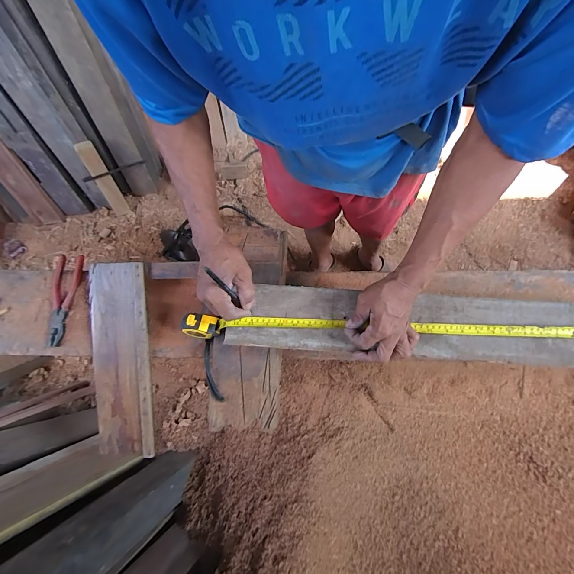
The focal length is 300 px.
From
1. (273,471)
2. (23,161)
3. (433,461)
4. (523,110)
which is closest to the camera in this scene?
(523,110)

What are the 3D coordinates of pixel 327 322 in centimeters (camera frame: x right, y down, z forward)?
(6.9, 6.0, 50.8)

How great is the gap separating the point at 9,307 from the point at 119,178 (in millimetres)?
836

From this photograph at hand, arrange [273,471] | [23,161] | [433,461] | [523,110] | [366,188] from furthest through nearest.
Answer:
[23,161], [273,471], [433,461], [366,188], [523,110]

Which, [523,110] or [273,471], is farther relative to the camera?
[273,471]

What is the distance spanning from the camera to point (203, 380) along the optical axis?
35.99 inches

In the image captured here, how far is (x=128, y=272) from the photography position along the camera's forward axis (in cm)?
57.0

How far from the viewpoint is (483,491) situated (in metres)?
0.61

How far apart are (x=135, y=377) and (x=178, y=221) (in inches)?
35.52

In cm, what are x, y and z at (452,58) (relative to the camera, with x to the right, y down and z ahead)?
(14.4, -19.9, 25.8)

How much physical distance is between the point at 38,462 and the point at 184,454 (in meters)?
0.35

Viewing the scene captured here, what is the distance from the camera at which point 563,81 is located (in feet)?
0.78

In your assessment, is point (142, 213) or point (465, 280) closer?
point (465, 280)

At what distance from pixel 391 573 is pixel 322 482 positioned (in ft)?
0.63

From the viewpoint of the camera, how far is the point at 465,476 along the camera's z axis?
2.070ft

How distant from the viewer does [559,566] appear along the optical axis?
0.53 metres

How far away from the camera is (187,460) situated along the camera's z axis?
811mm

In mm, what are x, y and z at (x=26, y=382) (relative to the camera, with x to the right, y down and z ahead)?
(-887, 325, 1011)

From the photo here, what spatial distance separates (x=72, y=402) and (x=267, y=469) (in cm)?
70.1

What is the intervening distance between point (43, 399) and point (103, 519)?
0.50 metres

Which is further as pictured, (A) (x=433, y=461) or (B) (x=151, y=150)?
(B) (x=151, y=150)

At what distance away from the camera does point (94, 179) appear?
115.4 cm

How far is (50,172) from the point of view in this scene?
3.774 feet
